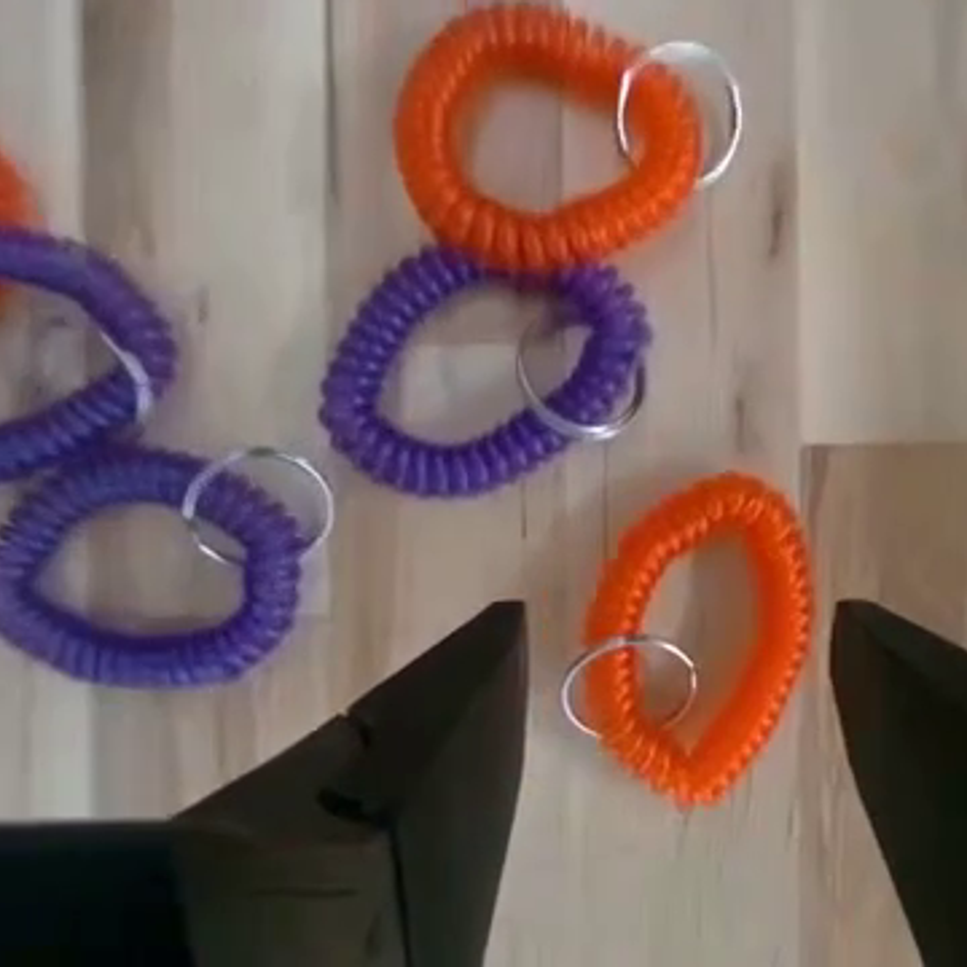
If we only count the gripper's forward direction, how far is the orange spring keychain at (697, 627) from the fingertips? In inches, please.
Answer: 1.8 inches
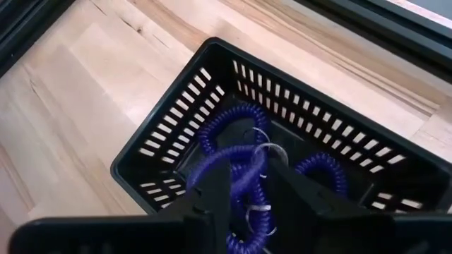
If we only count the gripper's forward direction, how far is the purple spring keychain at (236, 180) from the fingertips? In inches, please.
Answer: 1.1 inches
